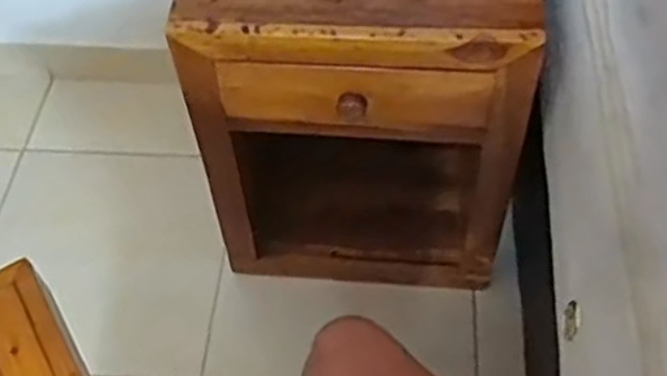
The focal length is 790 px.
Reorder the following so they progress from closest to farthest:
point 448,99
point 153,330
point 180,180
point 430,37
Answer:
1. point 430,37
2. point 448,99
3. point 153,330
4. point 180,180

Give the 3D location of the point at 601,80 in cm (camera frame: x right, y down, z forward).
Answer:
(27.5, -11.1, 80.0)

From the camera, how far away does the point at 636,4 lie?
0.84m

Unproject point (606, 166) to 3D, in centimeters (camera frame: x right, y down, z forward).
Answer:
(26.1, -2.1, 75.4)

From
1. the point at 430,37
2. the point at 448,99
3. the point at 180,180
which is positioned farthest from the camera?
the point at 180,180

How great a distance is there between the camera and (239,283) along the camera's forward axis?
1.31 meters

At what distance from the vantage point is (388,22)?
814 mm

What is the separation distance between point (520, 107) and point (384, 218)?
1.620 feet

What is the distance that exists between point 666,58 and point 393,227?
0.64 metres

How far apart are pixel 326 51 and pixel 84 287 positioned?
0.64 m

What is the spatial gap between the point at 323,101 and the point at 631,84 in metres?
0.34

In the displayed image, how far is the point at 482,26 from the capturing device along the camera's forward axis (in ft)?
2.69

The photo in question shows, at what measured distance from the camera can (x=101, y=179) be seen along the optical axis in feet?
4.48

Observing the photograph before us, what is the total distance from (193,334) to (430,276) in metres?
0.37

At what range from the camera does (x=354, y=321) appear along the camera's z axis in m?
0.66

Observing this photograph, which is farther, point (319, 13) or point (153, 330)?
point (153, 330)

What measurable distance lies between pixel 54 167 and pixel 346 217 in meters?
0.54

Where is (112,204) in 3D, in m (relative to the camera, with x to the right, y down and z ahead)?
(-0.366, 0.025, 1.330)

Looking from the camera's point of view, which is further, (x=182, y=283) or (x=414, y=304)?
(x=414, y=304)

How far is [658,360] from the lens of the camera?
0.65 meters

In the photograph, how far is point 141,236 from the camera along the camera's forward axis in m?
1.31

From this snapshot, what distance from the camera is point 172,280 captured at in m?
1.28

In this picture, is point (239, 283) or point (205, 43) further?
point (239, 283)
